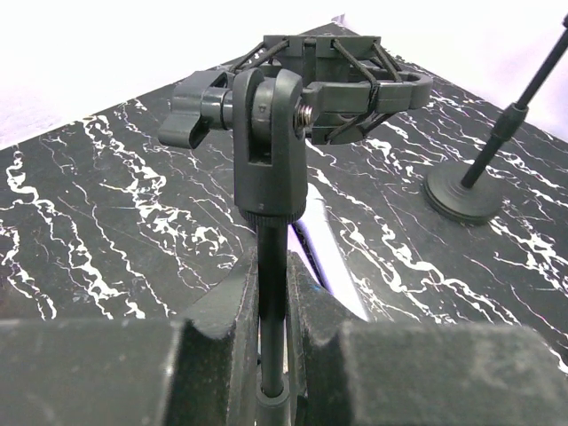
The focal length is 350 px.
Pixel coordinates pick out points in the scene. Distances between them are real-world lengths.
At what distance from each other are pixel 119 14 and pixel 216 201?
0.33 metres

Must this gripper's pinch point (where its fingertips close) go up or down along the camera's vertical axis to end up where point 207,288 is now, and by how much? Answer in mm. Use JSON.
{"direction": "down", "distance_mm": 65}

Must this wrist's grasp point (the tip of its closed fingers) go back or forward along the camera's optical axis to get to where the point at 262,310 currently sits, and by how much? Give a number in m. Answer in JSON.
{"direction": "back", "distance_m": 0.027}

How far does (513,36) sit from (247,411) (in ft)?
2.42

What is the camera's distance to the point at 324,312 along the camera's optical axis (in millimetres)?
81

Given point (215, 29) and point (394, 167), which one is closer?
point (394, 167)

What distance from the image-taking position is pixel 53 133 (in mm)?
547

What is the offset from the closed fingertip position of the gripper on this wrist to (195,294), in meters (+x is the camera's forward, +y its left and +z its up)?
(0.244, 0.091, -0.071)

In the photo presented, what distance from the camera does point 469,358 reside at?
0.03m

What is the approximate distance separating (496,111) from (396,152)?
24.3cm

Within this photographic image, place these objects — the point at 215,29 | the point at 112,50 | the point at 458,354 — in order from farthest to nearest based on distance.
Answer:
the point at 215,29 → the point at 112,50 → the point at 458,354

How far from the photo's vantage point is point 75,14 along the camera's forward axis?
18.98 inches

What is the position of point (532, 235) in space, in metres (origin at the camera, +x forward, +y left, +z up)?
(0.461, -0.341, -0.026)

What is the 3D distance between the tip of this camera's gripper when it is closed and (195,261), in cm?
28.9

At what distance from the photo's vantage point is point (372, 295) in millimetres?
400

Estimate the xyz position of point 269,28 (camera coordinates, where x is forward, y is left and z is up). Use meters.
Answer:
(0.721, 0.017, 0.391)

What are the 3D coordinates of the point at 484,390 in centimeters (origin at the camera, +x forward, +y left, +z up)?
(3.0, -1.8, -1.5)

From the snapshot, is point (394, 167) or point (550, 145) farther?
point (550, 145)

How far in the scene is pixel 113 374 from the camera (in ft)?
0.10

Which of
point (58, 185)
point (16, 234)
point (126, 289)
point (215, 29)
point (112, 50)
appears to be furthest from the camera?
point (215, 29)

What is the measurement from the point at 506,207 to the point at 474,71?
318 mm

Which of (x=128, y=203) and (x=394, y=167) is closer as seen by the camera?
(x=128, y=203)

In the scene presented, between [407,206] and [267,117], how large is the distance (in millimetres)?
440

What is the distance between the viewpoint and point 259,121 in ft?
0.28

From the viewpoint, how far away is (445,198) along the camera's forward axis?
0.47 metres

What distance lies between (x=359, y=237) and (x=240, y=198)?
1.227ft

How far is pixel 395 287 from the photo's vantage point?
408mm
